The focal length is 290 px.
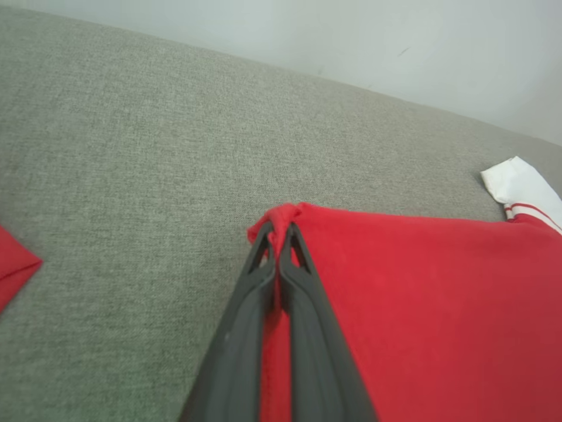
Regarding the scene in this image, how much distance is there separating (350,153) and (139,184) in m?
0.142

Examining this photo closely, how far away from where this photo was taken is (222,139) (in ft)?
0.537

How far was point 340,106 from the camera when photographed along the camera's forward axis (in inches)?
9.72

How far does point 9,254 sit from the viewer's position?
9.0 cm

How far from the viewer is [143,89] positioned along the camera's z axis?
16.4 centimetres

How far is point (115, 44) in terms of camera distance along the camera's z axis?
7.13 inches

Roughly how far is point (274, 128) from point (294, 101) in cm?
4.5

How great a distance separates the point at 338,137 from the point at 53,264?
0.185m

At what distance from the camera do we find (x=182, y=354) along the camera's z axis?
0.336ft

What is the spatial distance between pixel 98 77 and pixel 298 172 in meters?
0.126

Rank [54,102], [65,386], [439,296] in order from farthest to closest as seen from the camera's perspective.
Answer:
1. [439,296]
2. [54,102]
3. [65,386]

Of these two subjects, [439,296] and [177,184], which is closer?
[177,184]

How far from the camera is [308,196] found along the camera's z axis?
0.169 metres

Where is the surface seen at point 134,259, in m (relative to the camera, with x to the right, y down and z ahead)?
(-0.058, 0.020, 0.110)

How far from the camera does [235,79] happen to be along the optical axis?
207 millimetres

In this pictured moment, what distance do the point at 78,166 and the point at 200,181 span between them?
0.173 ft

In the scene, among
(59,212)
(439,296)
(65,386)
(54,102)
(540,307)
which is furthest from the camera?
(540,307)

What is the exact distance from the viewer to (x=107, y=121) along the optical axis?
0.460ft

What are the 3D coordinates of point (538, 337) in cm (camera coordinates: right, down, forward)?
(16.3, 8.0, 17.2)

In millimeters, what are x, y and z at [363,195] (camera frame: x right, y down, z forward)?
(53, -10, 186)

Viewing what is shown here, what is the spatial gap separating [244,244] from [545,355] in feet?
0.645

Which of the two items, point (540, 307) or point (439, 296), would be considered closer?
point (439, 296)

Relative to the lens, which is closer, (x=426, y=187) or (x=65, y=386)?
(x=65, y=386)
